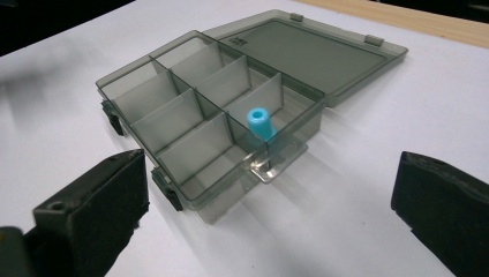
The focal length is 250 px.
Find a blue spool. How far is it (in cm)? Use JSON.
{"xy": [260, 125], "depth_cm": 19.4}
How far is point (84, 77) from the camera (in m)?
0.363
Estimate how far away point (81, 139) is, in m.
0.275
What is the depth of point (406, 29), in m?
0.312
